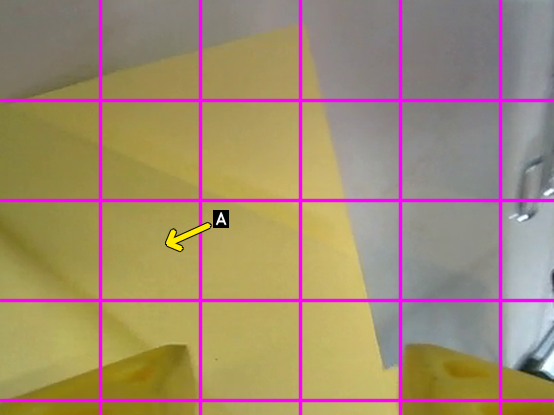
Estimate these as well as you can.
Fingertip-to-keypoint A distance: 5.6 centimeters.
